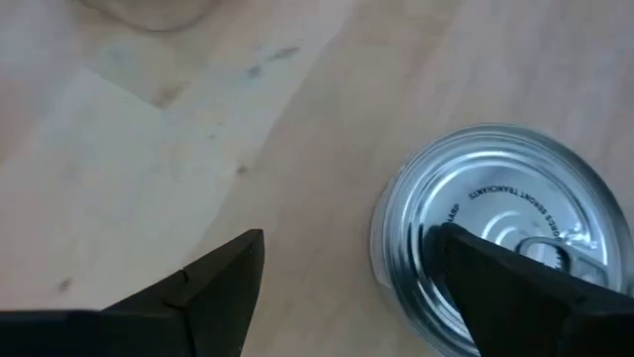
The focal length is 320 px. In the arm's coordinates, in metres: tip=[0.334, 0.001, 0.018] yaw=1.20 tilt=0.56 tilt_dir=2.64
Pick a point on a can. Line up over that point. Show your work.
Can: pixel (496, 179)
Spot straight below the gripper: (339, 240)
Gap right in the image ≈ 0.052 m
Gap up in the image ≈ 0.019 m
Image right, in the arm's axes = (cos(yaw), sin(yaw)) = (cos(1.20), sin(1.20)) = (0.362, 0.932)
Image up, in the arm's axes = (-sin(yaw), cos(yaw)) = (-0.932, 0.362)
Move = gap right × image right + gap up × image up = 0.052 × (0.362, 0.932) + 0.019 × (-0.932, 0.362) = (0.001, 0.055) m
Goal = tip + move = (0.334, 0.001) + (0.001, 0.055) = (0.335, 0.056) m
Length of the move = √(0.001² + 0.055²) = 0.055 m
Lined up before the move (within 0.02 m)? 0.055 ≥ 0.02, so no
